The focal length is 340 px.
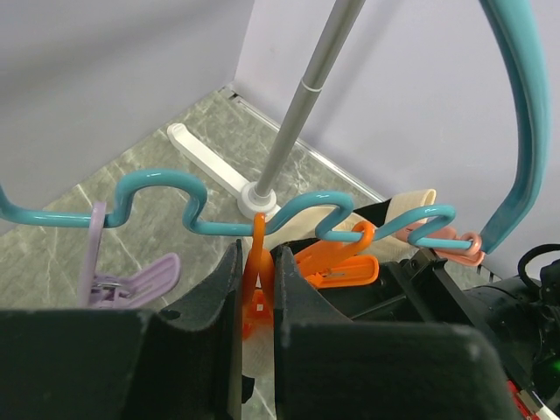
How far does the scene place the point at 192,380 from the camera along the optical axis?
45mm

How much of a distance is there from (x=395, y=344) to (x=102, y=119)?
0.50 meters

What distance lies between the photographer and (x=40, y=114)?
35.6cm

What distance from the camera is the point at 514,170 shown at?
22.02 inches

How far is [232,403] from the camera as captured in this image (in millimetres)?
73

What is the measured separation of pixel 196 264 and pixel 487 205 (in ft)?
1.72

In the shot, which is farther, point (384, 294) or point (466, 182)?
point (466, 182)

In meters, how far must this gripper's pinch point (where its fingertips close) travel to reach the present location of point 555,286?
0.18

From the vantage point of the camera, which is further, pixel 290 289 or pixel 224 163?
pixel 224 163

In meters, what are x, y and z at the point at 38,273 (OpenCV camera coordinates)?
(-0.284, 0.072, 0.400)

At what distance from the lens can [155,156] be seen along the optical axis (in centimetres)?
54.4

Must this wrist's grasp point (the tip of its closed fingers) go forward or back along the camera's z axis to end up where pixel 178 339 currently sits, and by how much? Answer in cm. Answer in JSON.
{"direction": "back", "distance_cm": 11.0}

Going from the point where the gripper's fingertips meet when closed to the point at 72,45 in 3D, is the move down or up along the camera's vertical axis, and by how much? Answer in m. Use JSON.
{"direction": "up", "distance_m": 0.185}

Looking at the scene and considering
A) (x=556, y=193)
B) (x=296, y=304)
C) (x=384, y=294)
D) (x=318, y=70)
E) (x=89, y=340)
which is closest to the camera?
(x=89, y=340)

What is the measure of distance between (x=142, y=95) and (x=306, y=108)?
26.2 centimetres

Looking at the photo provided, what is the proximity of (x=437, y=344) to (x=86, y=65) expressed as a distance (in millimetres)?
441

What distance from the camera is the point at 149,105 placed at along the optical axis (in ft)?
1.69

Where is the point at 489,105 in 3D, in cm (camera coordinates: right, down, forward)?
(32.2, -16.3, 51.8)

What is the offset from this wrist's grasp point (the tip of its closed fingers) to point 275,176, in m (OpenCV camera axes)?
(0.001, -0.067, 0.323)

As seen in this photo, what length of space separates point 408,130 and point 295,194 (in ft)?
0.76

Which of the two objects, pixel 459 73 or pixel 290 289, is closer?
pixel 290 289

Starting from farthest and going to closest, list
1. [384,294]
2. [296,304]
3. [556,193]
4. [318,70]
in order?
1. [556,193]
2. [318,70]
3. [384,294]
4. [296,304]

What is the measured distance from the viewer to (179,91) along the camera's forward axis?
0.57 meters

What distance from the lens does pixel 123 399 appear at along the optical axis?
2.9 cm

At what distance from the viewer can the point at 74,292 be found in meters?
0.40

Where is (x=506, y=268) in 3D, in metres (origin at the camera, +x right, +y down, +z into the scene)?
(0.457, 0.112, 0.681)

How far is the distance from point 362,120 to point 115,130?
42.1cm
